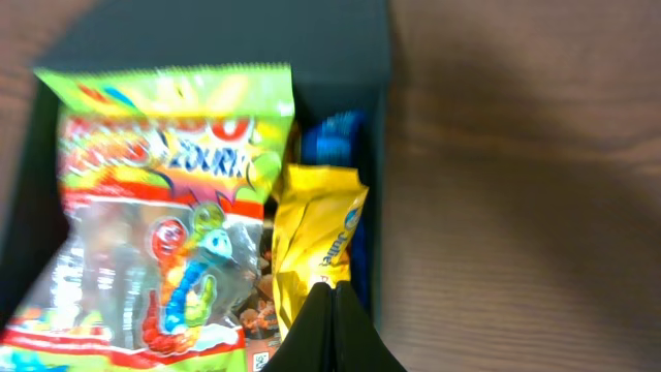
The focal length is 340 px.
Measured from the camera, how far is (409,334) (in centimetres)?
22.7

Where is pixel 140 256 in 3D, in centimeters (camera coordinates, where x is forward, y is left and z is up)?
(15.2, 8.5, -3.3)

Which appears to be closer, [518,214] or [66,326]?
[66,326]

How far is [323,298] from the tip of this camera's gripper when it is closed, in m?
0.014

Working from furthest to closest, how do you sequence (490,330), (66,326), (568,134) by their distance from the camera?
(568,134)
(490,330)
(66,326)

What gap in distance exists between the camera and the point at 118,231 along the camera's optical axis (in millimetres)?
154

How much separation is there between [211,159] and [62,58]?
10.4 cm

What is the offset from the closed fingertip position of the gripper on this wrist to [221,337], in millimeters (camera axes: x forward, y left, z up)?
(50, 46, -31)

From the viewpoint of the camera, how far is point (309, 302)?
80 mm

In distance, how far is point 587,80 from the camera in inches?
10.04

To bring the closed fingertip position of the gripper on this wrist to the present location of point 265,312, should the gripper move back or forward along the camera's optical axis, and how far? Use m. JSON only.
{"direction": "forward", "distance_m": 0.077}

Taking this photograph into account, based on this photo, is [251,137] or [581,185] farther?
[581,185]

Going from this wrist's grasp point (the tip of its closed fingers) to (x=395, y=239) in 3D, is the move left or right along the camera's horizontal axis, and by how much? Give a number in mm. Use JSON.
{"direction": "right", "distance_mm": 48}

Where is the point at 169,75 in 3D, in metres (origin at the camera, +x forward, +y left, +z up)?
(0.180, 0.085, 0.059)

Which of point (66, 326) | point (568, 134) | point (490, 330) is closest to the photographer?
point (66, 326)

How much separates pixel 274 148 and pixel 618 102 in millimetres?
262

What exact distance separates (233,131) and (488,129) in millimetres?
186

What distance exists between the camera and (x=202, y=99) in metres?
0.185

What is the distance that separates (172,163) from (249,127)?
42 millimetres

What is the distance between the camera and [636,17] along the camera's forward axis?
0.864 ft

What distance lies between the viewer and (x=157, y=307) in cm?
15.2

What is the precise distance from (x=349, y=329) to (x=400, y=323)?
17.9cm

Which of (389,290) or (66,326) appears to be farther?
(389,290)

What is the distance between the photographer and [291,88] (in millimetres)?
179

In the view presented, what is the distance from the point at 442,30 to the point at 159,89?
0.215 metres

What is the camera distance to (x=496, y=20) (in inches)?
10.50

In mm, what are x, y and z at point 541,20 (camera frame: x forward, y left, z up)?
(265, -171, 132)
